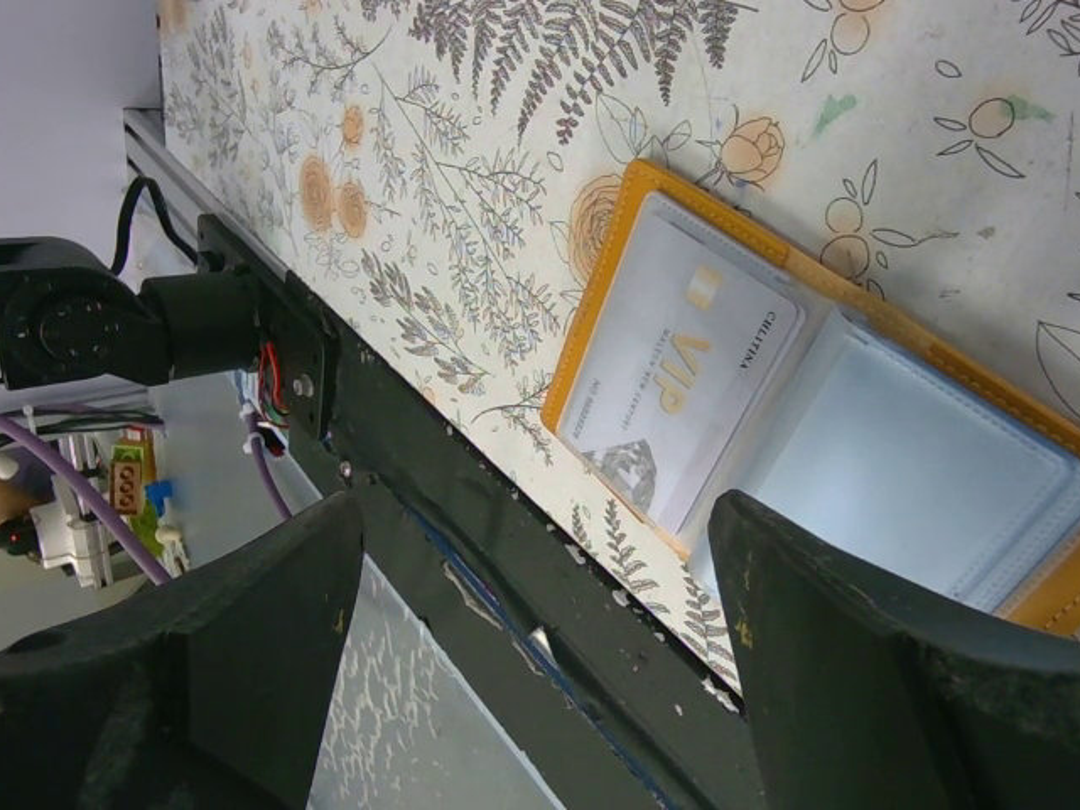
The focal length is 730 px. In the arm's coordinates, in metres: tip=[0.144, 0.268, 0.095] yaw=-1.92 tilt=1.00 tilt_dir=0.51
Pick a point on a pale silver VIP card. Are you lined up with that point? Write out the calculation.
Pale silver VIP card: at (694, 329)
Where the gripper would land if lowered vertically: (755, 426)
Error right in the picture: about -0.022 m
Error up in the picture: about 0.024 m
Picture right, in the arm's axes = (cos(yaw), sin(yaw)) = (cos(-1.92), sin(-1.92)) = (-0.342, -0.940)
Picture up, in the arm's axes = (-sin(yaw), cos(yaw)) = (0.940, -0.342)
Move = error right * picture right + error up * picture up = -0.022 * (-0.342, -0.940) + 0.024 * (0.940, -0.342) = (0.030, 0.012) m
Goal = tip + move = (0.144, 0.268) + (0.030, 0.012) = (0.174, 0.280) m
Distance to move = sqrt(0.030^2 + 0.012^2) = 0.032 m
Lined up (within 0.02 m)? 0.032 >= 0.02, so no
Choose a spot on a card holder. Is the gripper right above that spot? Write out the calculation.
Card holder: at (1031, 523)
Where the gripper would land if lowered vertically: (755, 426)
Error right in the picture: about 0.066 m
Error up in the picture: about -0.005 m
Picture right, in the arm's axes = (cos(yaw), sin(yaw)) = (cos(-1.92), sin(-1.92)) = (-0.342, -0.940)
Picture up, in the arm's axes = (-sin(yaw), cos(yaw)) = (0.940, -0.342)
Move = error right * picture right + error up * picture up = 0.066 * (-0.342, -0.940) + (-0.005) * (0.940, -0.342) = (-0.027, -0.060) m
Goal = tip + move = (0.144, 0.268) + (-0.027, -0.060) = (0.117, 0.208) m
Distance to move = sqrt((-0.027)^2 + (-0.060)^2) = 0.066 m
Lined up (within 0.02 m)? 0.066 >= 0.02, so no
